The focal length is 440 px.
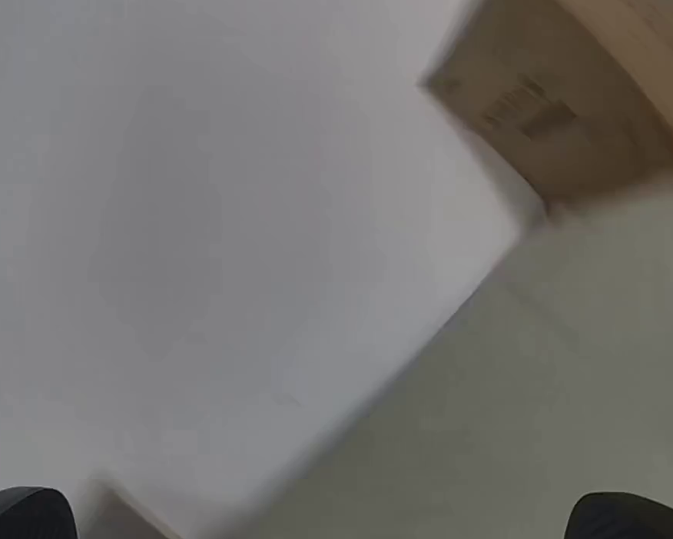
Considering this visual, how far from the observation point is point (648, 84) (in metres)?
0.581

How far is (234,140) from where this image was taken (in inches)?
44.40

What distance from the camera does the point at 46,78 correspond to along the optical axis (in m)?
1.065

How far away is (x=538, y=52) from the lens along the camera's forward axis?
716mm

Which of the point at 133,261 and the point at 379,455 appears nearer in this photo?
the point at 379,455

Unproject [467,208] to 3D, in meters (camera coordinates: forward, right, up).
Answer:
(1.188, 0.369, 0.172)

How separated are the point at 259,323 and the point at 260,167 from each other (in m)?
0.420

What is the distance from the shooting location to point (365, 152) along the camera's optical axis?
1.159 meters

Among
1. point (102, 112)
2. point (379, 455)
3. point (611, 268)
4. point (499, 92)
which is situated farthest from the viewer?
point (102, 112)

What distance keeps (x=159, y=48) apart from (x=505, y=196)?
3.575ft

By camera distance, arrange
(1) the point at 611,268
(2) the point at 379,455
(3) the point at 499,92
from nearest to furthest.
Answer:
1. (1) the point at 611,268
2. (2) the point at 379,455
3. (3) the point at 499,92

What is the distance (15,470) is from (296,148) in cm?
139.3

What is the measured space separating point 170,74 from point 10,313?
863 mm

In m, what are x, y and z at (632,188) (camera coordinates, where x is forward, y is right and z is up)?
(0.779, 0.625, 0.174)

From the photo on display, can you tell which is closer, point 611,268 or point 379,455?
point 611,268

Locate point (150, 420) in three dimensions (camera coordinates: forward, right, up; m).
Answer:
(1.139, -0.536, -0.437)

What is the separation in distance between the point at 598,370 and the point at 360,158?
2.728 feet

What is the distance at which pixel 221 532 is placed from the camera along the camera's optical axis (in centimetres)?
93.8

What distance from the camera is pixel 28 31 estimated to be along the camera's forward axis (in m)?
1.048

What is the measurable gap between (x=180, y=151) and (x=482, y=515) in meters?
1.087

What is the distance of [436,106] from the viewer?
46.12 inches

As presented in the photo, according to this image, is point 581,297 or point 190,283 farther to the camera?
point 190,283

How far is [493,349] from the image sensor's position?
2.563 feet
